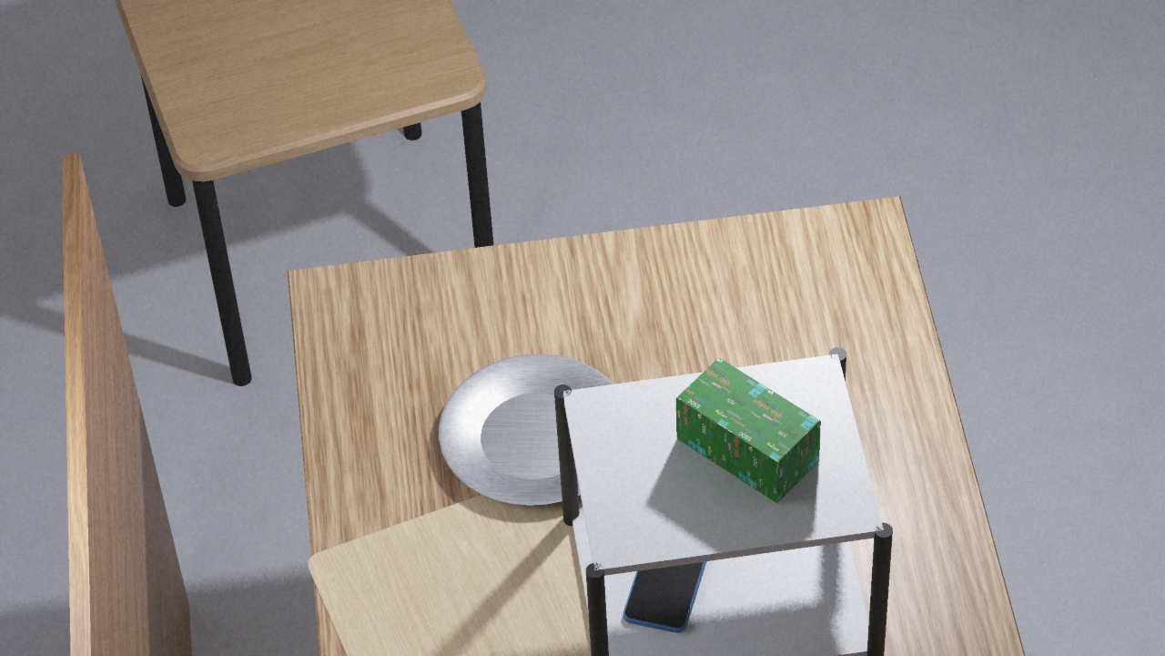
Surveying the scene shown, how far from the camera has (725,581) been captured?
318.7 centimetres

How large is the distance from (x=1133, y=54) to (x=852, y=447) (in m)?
1.80

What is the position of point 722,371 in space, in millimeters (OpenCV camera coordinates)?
(143, 44, 3014)

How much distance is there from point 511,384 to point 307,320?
0.27 m

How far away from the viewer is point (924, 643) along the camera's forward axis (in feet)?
10.30

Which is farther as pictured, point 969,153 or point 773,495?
point 969,153

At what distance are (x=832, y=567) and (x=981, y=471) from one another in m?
0.97

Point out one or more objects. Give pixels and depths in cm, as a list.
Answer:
- plate (511, 426): 334.7 cm

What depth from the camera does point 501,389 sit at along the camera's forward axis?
132.93 inches

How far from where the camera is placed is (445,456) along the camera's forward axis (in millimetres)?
3306

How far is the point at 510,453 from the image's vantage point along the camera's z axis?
10.900ft

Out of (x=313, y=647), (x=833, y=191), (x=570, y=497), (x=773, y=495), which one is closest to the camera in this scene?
(x=773, y=495)

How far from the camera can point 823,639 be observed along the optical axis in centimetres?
313.4

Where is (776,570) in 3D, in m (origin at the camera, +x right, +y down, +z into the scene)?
(0.211, 0.263, 3.194)

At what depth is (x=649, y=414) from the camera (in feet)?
10.07

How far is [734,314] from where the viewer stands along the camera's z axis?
3.45 m

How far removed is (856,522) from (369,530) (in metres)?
0.59

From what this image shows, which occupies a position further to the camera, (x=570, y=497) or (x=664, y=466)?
(x=570, y=497)
